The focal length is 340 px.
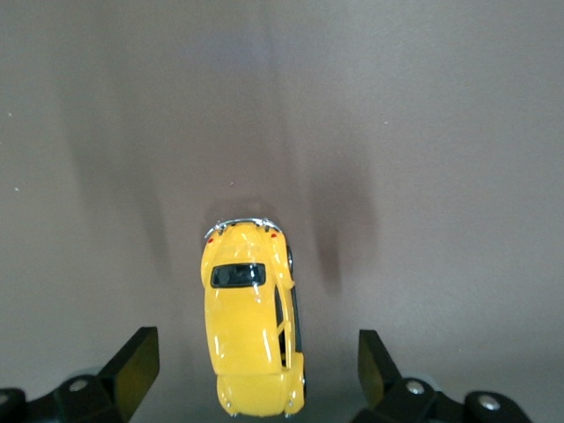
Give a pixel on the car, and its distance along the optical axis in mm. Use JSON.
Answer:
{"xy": [251, 335], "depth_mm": 158}

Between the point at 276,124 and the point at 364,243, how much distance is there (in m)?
0.076

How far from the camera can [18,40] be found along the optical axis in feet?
0.597

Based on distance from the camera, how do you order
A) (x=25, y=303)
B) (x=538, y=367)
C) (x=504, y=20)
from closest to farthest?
(x=504, y=20), (x=538, y=367), (x=25, y=303)

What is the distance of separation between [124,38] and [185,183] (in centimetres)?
8.1

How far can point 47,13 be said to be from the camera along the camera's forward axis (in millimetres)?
178

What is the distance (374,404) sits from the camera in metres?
0.118

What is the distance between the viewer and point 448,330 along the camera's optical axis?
0.178 m

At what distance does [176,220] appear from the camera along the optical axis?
0.611 feet

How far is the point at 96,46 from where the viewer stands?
17.8 centimetres

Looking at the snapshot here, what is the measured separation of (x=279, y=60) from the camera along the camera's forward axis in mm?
168

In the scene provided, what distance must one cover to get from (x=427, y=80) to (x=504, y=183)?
6.2 cm

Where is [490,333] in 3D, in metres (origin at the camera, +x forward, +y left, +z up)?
(0.175, -0.107, -0.063)

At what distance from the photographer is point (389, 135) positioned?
167 mm

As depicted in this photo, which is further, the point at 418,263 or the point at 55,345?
the point at 55,345

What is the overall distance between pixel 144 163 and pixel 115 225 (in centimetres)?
4.0

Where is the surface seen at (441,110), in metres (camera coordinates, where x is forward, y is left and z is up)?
(0.162, -0.076, 0.049)

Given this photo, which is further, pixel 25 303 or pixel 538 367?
pixel 25 303
